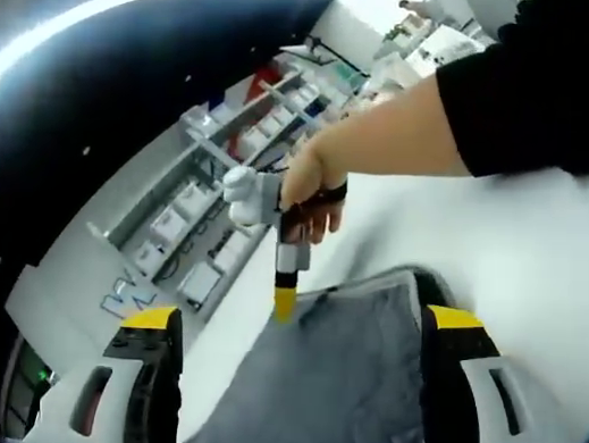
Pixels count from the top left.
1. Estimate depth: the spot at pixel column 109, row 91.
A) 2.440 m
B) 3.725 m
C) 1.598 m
C)
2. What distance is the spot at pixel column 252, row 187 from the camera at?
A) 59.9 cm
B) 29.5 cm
B)
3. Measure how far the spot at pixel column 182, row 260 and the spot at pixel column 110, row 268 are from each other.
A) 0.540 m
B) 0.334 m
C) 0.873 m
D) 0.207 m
C)
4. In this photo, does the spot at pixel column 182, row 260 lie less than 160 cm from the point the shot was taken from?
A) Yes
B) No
B)
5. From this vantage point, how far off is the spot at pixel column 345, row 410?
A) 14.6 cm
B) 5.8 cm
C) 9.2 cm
A)
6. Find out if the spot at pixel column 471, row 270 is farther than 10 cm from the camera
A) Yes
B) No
A)
